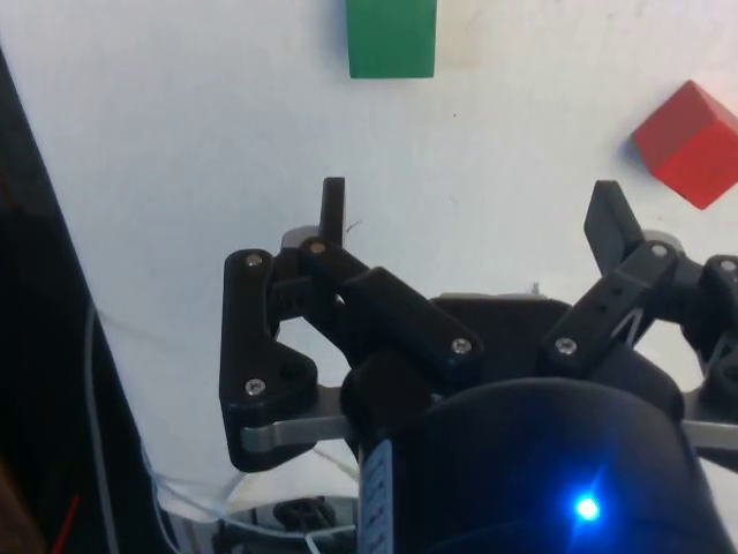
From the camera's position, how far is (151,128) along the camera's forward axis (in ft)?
1.612

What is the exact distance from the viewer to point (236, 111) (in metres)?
0.479

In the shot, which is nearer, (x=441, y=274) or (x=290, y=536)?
(x=441, y=274)

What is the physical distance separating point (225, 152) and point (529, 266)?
9.75 inches

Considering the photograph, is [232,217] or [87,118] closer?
[87,118]

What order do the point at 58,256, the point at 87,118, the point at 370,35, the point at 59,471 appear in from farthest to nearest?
the point at 58,256 > the point at 59,471 > the point at 87,118 > the point at 370,35

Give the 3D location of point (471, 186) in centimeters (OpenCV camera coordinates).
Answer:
(7.2, -7.5, 50.8)

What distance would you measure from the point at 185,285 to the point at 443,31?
0.295 meters

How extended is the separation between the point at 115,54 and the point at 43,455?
0.959m

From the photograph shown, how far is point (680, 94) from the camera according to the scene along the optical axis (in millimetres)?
449

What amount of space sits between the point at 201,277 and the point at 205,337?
72mm

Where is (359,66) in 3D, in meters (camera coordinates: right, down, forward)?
(-0.007, -0.128, 0.403)

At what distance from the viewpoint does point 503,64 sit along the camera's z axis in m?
0.448

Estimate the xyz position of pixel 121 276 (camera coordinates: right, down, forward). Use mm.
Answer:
(-207, -11, 584)

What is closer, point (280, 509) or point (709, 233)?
point (709, 233)

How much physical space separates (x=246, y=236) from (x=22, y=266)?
3.864ft

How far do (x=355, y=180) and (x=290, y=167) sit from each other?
48 mm

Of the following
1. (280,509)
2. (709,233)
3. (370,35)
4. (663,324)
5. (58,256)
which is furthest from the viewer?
(58,256)

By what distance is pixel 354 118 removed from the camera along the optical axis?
0.477m

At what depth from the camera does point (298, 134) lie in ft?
1.600

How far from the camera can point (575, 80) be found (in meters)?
0.452

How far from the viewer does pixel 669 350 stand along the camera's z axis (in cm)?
60.6

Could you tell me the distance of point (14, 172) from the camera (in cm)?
147.3
